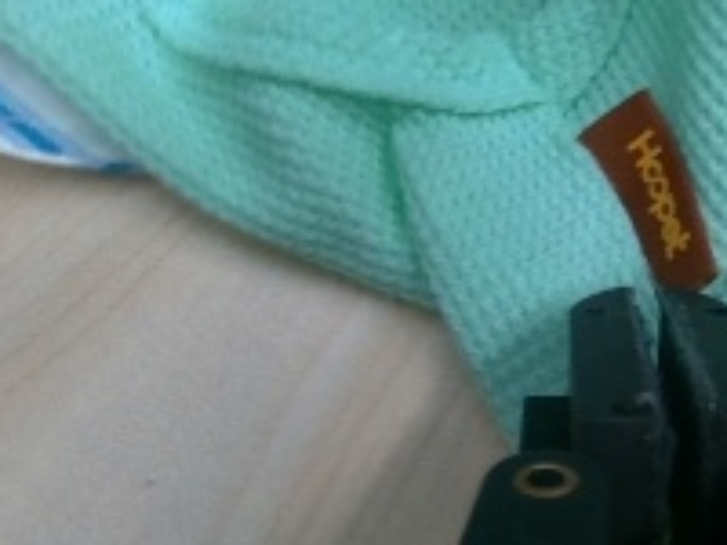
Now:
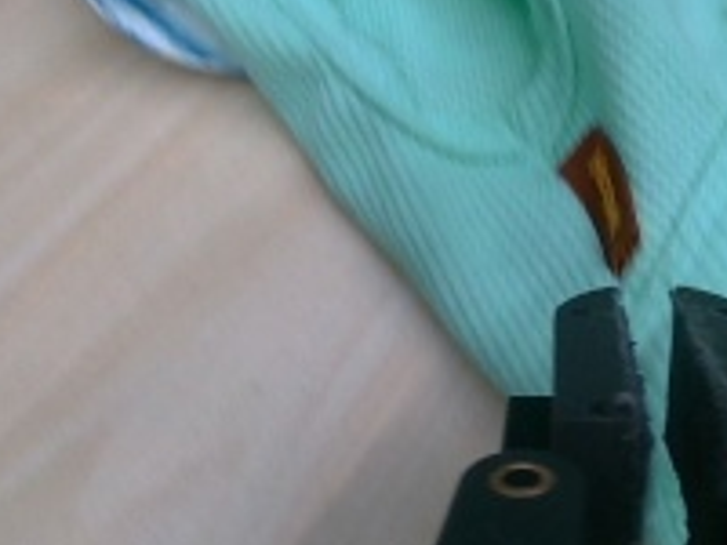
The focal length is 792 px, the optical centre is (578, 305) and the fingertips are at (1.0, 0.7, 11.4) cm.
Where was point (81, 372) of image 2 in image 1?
out of view
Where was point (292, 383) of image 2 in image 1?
[199, 474]
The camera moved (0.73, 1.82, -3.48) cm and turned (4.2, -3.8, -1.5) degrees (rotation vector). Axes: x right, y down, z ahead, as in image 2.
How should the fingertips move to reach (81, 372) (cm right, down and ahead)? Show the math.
Match in image 1: out of view, so can't triangulate
Depth by eye ~ 14.2 cm
Right of the camera = (x - centre x) * depth / focal length = (81 - 578) * 14.2 / 792 = -8.9 cm
Down from the camera = (y - centre y) * depth / focal length = (372 - 305) * 14.2 / 792 = 1.2 cm
From the fingertips = (right, down, depth) - fingertips = (-8.9, 1.2, 14.2) - (1.0, 0.7, 11.4) = (-9.9, 0.5, 2.8) cm
Would the fingertips close on that exact spot? no
